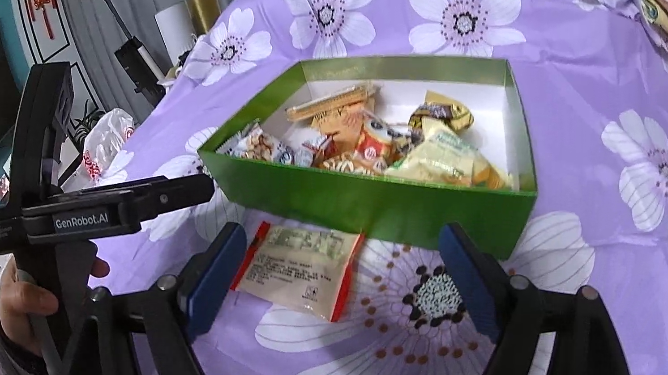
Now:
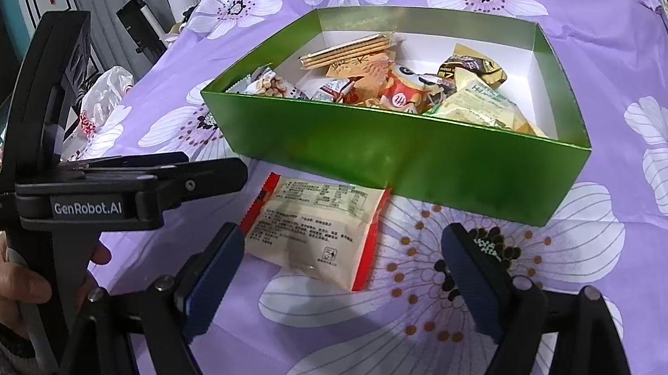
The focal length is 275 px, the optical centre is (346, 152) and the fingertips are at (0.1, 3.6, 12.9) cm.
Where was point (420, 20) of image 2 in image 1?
[396, 67]
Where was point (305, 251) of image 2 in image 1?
[291, 289]
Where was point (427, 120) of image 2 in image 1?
[384, 180]
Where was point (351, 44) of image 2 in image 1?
[330, 97]
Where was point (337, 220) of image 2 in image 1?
[318, 262]
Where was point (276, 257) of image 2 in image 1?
[268, 295]
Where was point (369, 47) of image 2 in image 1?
[347, 99]
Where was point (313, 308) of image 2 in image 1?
[299, 336]
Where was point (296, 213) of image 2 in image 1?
[284, 258]
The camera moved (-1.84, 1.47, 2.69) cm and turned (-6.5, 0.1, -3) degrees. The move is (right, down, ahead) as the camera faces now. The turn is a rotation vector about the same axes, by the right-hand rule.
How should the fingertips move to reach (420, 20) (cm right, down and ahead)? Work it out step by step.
Match in image 1: (396, 67)
Lens distortion: too large to triangulate
Depth ~ 27.1 cm
Right of the camera ~ 8.2 cm
Down from the camera ~ -14.6 cm
From the fingertips = (right, down, depth) - fingertips = (8.2, -14.6, 27.1) - (0.1, 3.6, 12.9) = (8.1, -18.2, 14.2) cm
Between the fingers? no
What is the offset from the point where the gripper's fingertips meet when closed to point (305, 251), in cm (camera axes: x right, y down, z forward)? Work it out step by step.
Match in image 1: (291, 289)
Lens distortion: too large to triangulate
Depth ~ 15.0 cm
Right of the camera ~ -2.3 cm
Down from the camera ~ 5.7 cm
From the fingertips = (right, down, depth) - fingertips = (-2.3, 5.7, 15.0) - (0.1, 3.6, 12.9) = (-2.4, 2.1, 2.1) cm
Between the fingers? no
